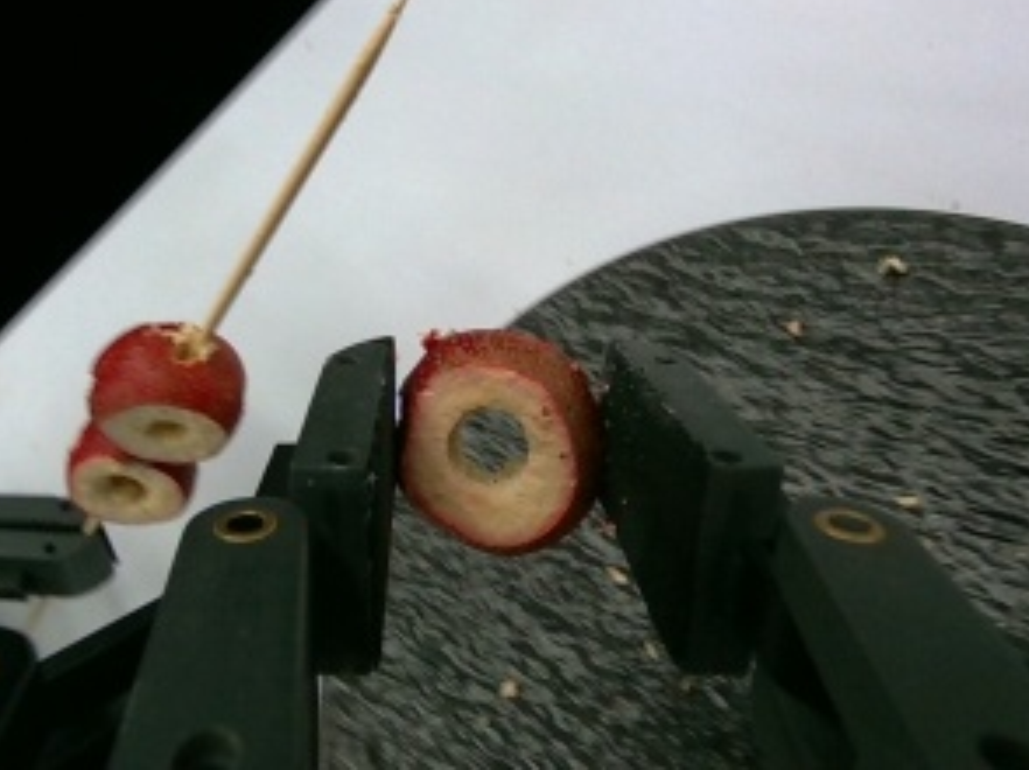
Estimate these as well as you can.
In camera coordinates, the red cored slice near 169,369 has a depth of fifteen centimetres.
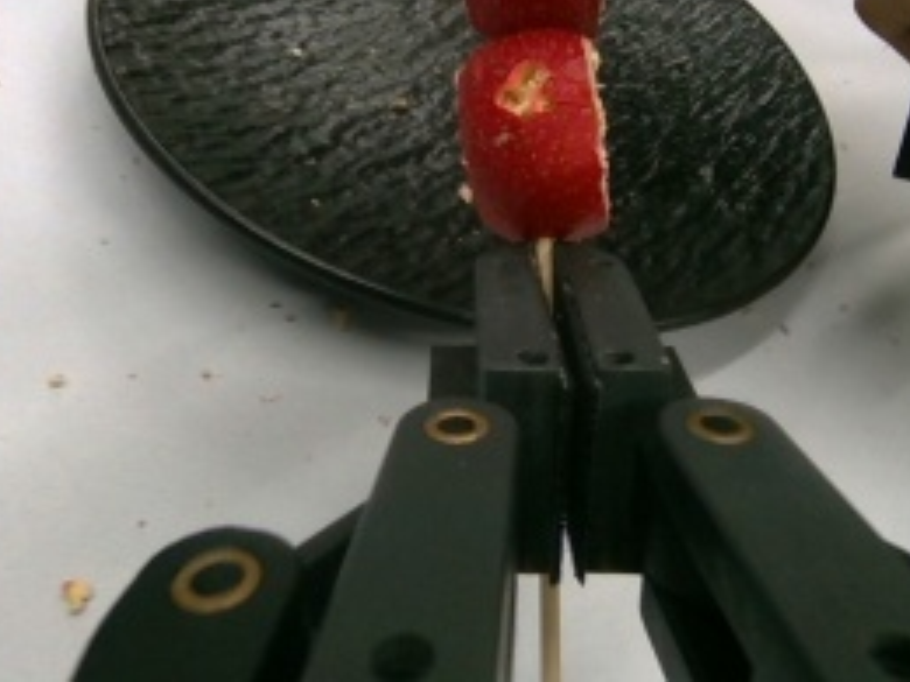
In camera coordinates, the red cored fruit slice near 523,82 has a depth of ten centimetres.
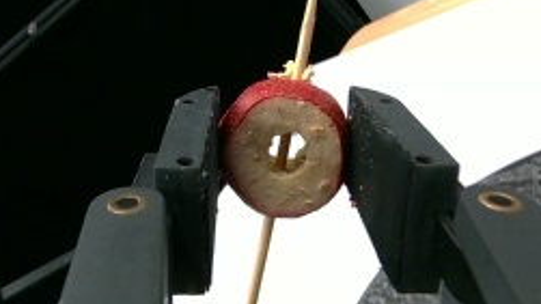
In camera coordinates, the red cored slice near 279,106 has a depth of ten centimetres.
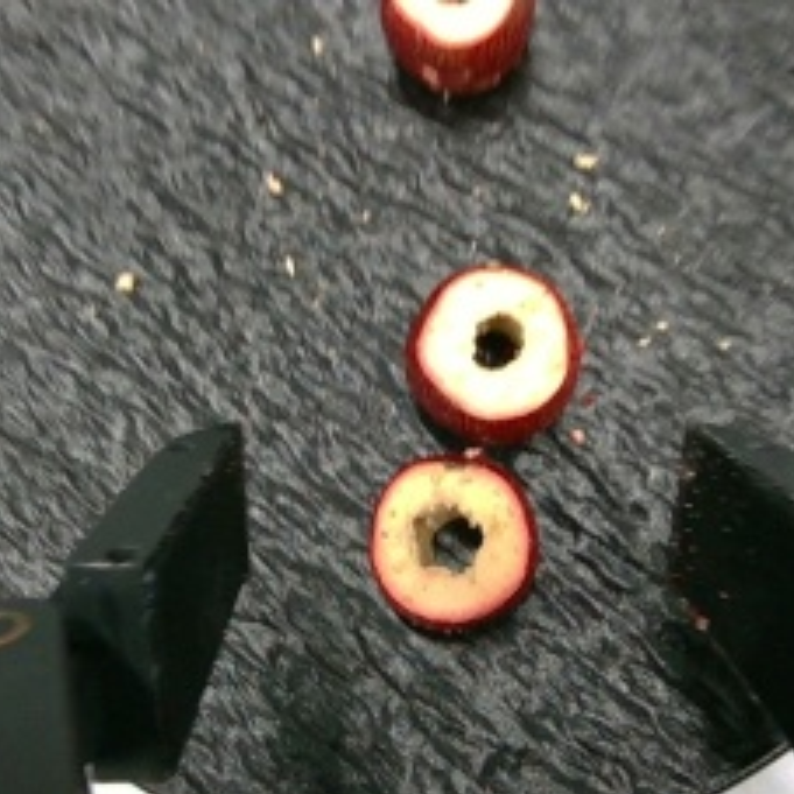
In camera coordinates, the black round plate near 778,257 has a depth of fourteen centimetres.
